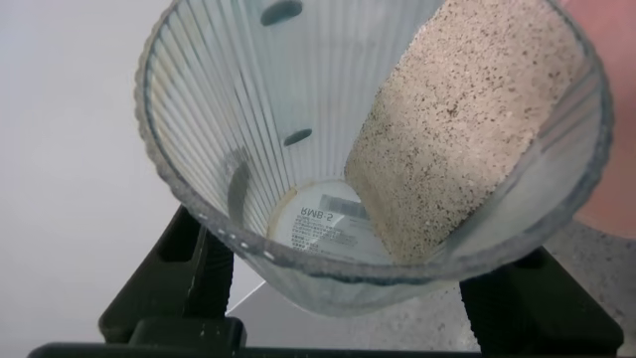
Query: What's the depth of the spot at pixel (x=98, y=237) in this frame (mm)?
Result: 482 millimeters.
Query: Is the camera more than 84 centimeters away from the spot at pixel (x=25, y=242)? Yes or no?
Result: No.
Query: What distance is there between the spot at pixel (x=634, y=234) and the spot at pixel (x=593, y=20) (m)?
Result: 0.118 meters.
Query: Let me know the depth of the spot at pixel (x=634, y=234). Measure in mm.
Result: 141 millimeters.
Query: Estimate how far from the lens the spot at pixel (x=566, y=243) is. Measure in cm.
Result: 21.5 centimeters.
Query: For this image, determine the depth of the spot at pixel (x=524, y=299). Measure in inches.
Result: 2.8 inches.
